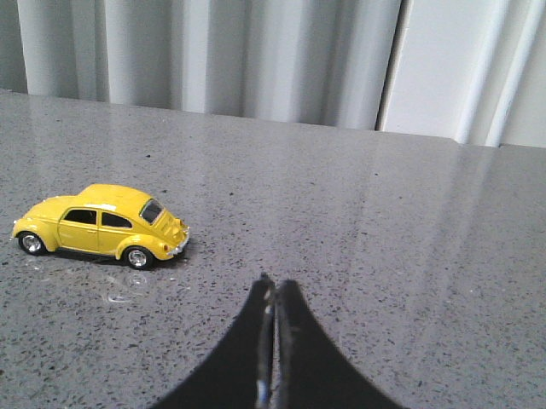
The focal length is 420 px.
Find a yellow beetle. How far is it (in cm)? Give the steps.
Pixel: (114, 221)
Endpoints: (27, 213), (188, 235)
Size in the image = √((188 − 27)² + (235 − 213)²) = 162 px
Real size ≈ 10.3 cm
Depth = focal length × real size ÷ size in the image = 420 × 10.3 ÷ 162 = 26.7 cm
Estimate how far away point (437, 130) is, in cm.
64.8
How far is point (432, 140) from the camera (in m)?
0.63
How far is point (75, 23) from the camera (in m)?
0.62
